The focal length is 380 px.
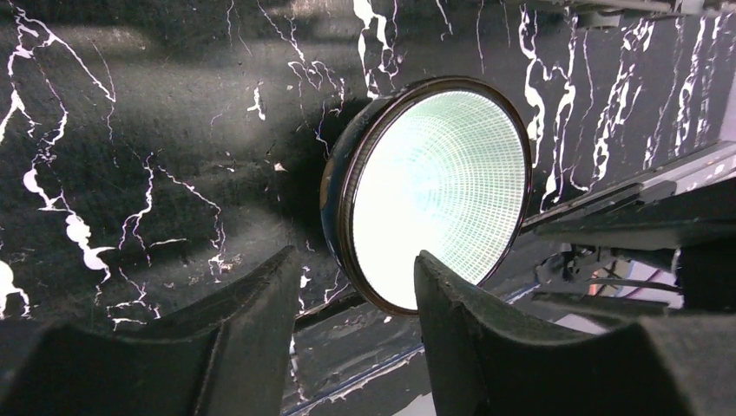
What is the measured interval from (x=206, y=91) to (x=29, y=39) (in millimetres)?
65

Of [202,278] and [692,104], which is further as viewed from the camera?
[692,104]

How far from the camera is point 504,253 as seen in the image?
217 millimetres

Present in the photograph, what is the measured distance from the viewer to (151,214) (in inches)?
7.17

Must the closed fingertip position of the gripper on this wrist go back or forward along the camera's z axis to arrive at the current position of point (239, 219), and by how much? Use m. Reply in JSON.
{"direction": "forward", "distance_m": 0.055}

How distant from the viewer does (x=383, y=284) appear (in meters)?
0.181

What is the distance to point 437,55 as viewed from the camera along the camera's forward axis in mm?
238

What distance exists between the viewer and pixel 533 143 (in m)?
0.309

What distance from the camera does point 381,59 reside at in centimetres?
22.0

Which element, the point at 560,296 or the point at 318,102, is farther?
the point at 318,102

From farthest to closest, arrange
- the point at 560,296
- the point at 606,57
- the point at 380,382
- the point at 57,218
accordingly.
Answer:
the point at 606,57 → the point at 380,382 → the point at 560,296 → the point at 57,218

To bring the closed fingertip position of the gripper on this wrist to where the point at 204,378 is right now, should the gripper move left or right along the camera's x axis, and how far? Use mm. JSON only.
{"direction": "left", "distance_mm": 22}

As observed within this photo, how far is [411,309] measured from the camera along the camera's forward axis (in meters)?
0.189

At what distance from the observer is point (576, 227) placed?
0.608 ft

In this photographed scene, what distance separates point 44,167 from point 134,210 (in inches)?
1.49

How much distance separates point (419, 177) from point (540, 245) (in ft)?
0.663

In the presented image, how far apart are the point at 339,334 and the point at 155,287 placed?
0.126 m

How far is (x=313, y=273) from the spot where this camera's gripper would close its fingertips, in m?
0.095

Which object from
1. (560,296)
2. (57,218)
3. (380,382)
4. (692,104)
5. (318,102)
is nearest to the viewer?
(57,218)

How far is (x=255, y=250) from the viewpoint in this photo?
214mm

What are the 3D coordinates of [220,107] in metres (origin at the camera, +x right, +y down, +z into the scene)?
(-0.070, -0.051, 0.184)

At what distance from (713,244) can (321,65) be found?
217 millimetres

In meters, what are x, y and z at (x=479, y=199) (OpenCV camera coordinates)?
(0.069, -0.007, 0.217)

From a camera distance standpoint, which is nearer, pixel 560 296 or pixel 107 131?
pixel 107 131

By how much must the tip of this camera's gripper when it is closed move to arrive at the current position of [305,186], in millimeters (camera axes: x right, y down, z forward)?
(-30, -32, 69)

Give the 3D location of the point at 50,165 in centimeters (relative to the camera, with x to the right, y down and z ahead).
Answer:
(-13.2, -2.0, 15.7)
